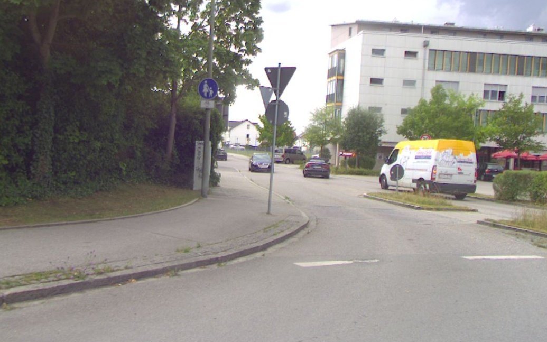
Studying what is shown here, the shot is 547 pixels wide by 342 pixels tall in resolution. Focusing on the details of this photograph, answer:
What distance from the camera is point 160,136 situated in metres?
19.0

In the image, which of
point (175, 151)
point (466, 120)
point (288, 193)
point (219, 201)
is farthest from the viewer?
point (466, 120)

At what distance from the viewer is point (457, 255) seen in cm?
884

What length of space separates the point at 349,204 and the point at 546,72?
50137 mm

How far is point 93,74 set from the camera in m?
9.46

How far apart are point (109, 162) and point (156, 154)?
3.24 meters

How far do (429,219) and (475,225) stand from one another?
1.29 m

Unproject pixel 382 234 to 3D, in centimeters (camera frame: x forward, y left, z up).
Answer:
(1070, -207, -119)

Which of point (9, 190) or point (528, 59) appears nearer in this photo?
point (9, 190)

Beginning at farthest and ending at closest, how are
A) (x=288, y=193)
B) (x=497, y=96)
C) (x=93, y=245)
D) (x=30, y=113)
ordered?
(x=497, y=96) → (x=288, y=193) → (x=30, y=113) → (x=93, y=245)

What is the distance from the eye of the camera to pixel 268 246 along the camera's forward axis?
8.56m

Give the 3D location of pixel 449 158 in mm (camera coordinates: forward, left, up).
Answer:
(23316, -7236, 517)

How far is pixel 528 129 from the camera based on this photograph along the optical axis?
49612 mm

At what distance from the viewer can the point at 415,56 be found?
55368mm

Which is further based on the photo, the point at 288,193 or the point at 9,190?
the point at 288,193

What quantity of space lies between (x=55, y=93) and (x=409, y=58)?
162ft

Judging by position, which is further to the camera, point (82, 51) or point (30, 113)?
point (82, 51)

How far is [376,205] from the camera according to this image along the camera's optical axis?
17.2 m

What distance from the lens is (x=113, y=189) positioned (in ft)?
43.4

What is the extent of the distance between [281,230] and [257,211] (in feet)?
8.80

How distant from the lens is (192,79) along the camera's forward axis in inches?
659

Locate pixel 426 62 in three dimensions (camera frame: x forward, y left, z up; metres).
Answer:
(55.67, -15.07, 10.51)

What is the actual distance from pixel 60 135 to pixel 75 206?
154 centimetres
